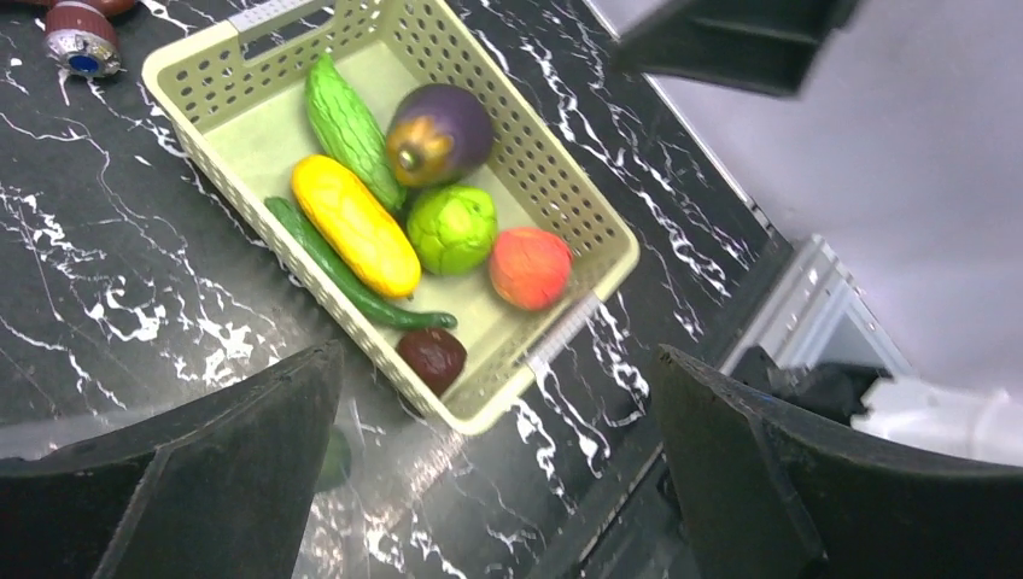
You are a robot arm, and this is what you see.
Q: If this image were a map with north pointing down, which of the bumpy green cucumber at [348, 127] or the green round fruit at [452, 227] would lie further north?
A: the green round fruit
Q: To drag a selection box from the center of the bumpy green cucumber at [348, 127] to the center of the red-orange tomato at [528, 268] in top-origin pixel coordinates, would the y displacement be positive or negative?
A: positive
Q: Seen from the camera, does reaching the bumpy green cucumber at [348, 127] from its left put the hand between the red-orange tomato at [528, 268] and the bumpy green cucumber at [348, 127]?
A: no
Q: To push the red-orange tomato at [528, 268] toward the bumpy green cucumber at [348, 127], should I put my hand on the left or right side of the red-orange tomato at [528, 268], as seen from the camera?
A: right
